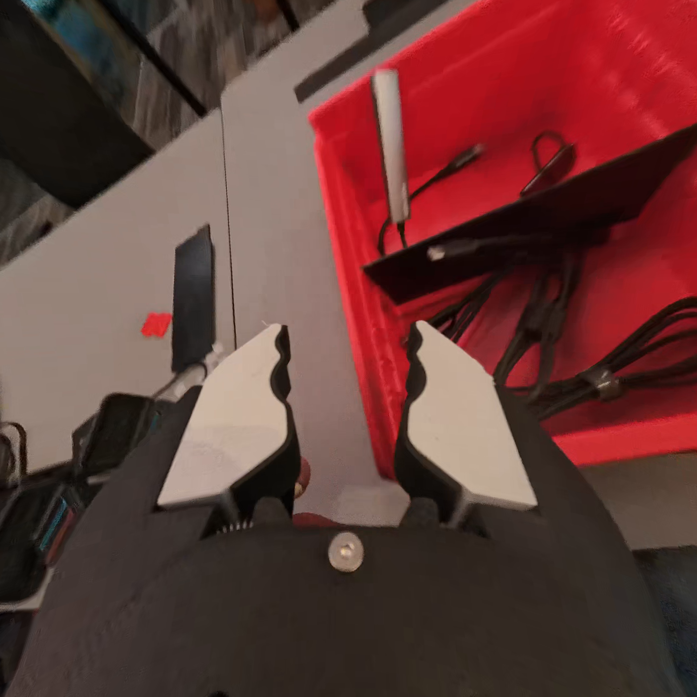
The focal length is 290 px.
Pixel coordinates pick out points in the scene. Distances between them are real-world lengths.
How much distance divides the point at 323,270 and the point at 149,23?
470.0 centimetres

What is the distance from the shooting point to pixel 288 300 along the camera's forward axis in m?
0.334

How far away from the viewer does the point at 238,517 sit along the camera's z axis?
6.5 centimetres

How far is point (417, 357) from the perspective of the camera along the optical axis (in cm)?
10.1

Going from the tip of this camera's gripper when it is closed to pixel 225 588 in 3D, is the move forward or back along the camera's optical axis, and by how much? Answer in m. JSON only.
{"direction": "back", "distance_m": 0.098}

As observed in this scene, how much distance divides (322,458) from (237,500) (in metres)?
0.213

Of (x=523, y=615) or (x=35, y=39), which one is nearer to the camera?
(x=523, y=615)

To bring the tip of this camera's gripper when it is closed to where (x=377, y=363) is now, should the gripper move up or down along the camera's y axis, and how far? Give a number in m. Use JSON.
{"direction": "down", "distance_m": 0.020}

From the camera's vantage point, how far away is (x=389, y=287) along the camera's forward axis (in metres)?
0.237

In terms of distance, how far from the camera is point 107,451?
0.979ft

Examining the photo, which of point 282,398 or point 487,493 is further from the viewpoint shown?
point 282,398

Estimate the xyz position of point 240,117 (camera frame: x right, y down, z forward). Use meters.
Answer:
(-0.179, -0.383, 0.486)

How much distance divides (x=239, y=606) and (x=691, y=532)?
249mm

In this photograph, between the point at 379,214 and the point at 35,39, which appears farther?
the point at 35,39

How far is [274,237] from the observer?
1.228ft

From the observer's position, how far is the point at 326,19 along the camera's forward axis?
0.461m

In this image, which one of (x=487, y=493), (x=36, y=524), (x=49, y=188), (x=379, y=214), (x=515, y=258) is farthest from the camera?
(x=49, y=188)

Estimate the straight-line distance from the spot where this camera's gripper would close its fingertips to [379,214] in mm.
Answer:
216

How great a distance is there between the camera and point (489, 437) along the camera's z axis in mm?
73

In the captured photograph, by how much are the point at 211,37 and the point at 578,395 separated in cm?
350.3

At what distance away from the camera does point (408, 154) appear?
27.5 cm

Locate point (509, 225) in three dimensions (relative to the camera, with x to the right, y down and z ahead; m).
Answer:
(0.104, -0.079, 0.189)

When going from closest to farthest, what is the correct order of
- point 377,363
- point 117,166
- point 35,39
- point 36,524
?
point 377,363 < point 36,524 < point 35,39 < point 117,166

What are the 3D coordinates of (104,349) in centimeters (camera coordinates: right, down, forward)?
(-40.0, 0.1, 47.9)

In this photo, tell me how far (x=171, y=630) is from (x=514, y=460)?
70 millimetres

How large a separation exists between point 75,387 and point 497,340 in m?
0.624

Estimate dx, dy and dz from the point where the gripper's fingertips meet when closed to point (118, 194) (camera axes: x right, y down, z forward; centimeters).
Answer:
(-48.5, -31.6, 47.5)
